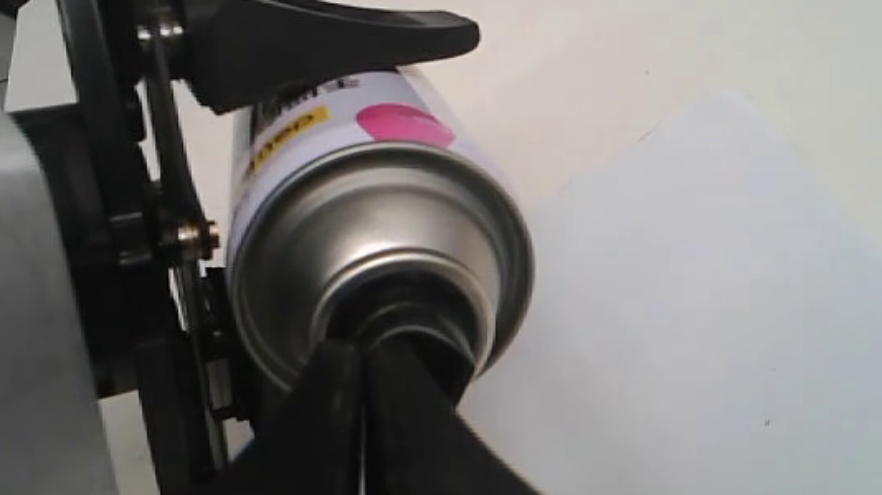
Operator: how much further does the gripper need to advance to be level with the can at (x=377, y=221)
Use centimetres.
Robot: 4.0 centimetres
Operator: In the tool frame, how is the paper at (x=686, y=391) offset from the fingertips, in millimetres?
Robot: Right 102 millimetres / down 65 millimetres / forward 115 millimetres
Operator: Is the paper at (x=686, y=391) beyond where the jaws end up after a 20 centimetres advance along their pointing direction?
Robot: No
